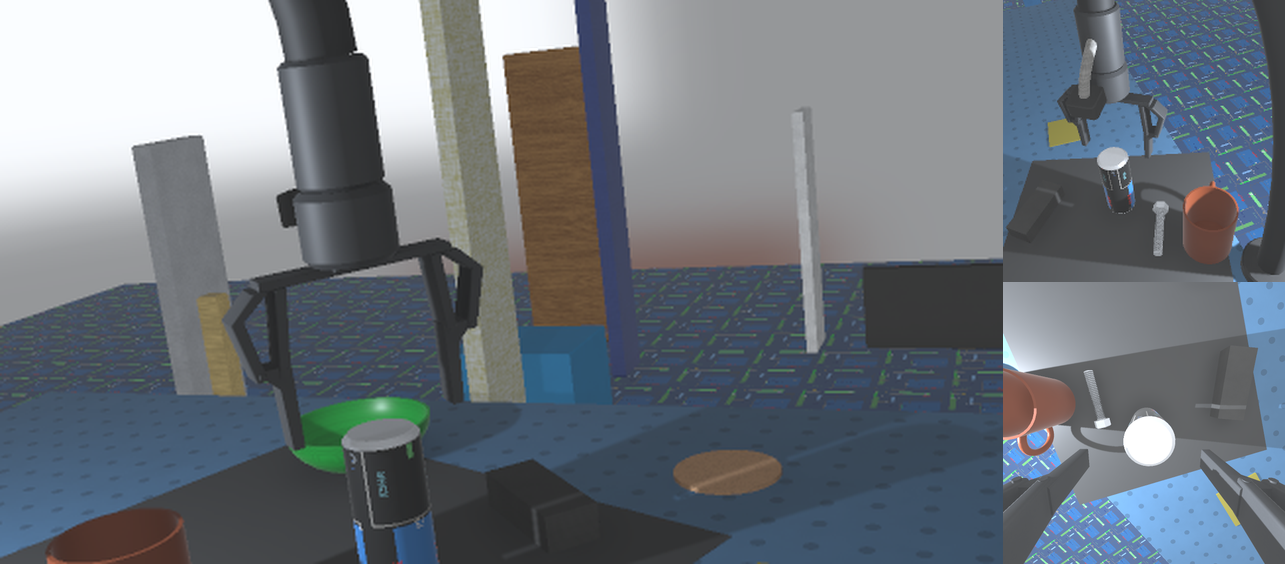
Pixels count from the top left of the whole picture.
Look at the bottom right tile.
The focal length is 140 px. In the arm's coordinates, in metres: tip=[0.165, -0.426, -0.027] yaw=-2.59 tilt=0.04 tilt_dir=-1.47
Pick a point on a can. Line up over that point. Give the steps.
Can: pixel (1148, 438)
Spot straight below the gripper: (1144, 454)
Error right in the image ≈ 0.004 m
Error up in the image ≈ 0.016 m
Image right, in the arm's axes = (cos(yaw), sin(yaw)) = (cos(-2.59), sin(-2.59)) = (-0.852, -0.524)
Image up, in the arm's axes = (-sin(yaw), cos(yaw)) = (0.524, -0.852)
Move = error right * image right + error up * image up = 0.004 * (-0.852, -0.524) + 0.016 * (0.524, -0.852) = (0.005, -0.016) m
Goal = tip + move = (0.165, -0.426) + (0.005, -0.016) = (0.170, -0.442) m
Length of the move = sqrt(0.005^2 + (-0.016)^2) = 0.017 m
Already lined up (within 0.02 m)? 0.017 < 0.02, so yes
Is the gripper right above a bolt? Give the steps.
Bolt: pixel (1094, 395)
Spot straight below the gripper: (1144, 454)
Error right in the image ≈ -0.084 m
Error up in the image ≈ 0.061 m
Image right, in the arm's axes = (cos(yaw), sin(yaw)) = (cos(-2.59), sin(-2.59)) = (-0.852, -0.524)
Image up, in the arm's axes = (-sin(yaw), cos(yaw)) = (0.524, -0.852)
Move = error right * image right + error up * image up = -0.084 * (-0.852, -0.524) + 0.061 * (0.524, -0.852) = (0.104, -0.008) m
Goal = tip + move = (0.165, -0.426) + (0.104, -0.008) = (0.269, -0.434) m
Length of the move = sqrt(0.104^2 + (-0.008)^2) = 0.104 m
Lined up (within 0.02 m)? 0.104 >= 0.02, so no
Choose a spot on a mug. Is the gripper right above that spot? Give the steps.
Mug: pixel (1047, 408)
Spot straight below the gripper: (1144, 454)
Error right in the image ≈ -0.127 m
Error up in the image ≈ 0.042 m
Image right, in the arm's axes = (cos(yaw), sin(yaw)) = (cos(-2.59), sin(-2.59)) = (-0.852, -0.524)
Image up, in the arm's axes = (-sin(yaw), cos(yaw)) = (0.524, -0.852)
Move = error right * image right + error up * image up = -0.127 * (-0.852, -0.524) + 0.042 * (0.524, -0.852) = (0.130, 0.031) m
Goal = tip + move = (0.165, -0.426) + (0.130, 0.031) = (0.295, -0.395) m
Length of the move = sqrt(0.130^2 + 0.031^2) = 0.134 m
Lined up (within 0.02 m)? 0.134 >= 0.02, so no
